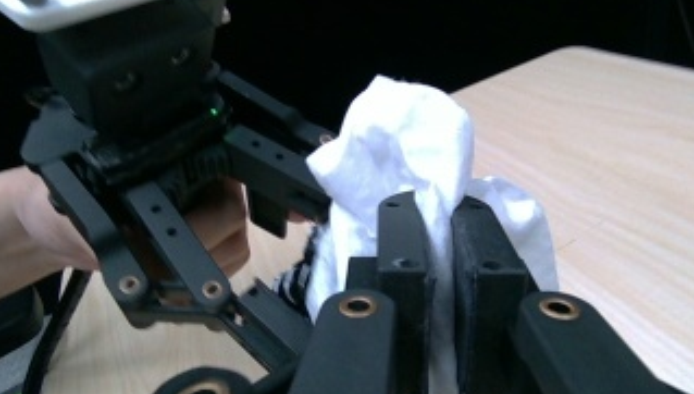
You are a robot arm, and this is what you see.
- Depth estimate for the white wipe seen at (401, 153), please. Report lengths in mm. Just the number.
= 105
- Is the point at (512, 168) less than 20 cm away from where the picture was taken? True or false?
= false
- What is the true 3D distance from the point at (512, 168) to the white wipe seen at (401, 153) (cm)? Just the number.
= 30.1
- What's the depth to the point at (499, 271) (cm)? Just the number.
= 7.0
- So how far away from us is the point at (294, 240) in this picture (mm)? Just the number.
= 374
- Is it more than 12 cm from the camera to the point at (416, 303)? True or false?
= false
